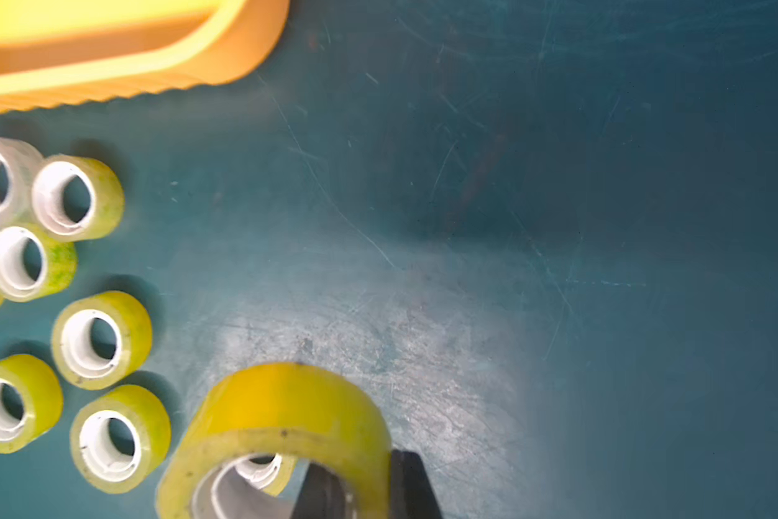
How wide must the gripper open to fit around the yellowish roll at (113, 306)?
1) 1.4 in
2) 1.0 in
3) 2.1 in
3
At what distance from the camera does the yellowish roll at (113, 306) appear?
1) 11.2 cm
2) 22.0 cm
2
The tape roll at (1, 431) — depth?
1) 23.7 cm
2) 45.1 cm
1
